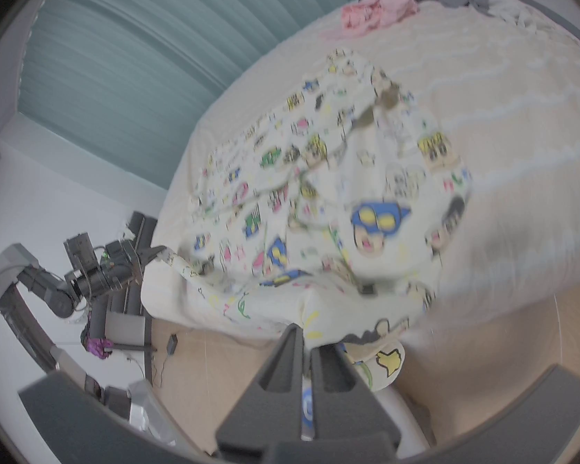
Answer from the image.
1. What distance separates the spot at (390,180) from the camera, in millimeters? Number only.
155
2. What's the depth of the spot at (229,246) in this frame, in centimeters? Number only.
29.9
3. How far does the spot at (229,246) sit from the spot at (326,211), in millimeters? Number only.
186
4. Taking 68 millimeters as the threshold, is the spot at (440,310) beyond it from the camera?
yes
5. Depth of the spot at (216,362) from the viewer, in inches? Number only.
34.6
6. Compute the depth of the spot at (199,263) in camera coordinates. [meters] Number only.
0.349
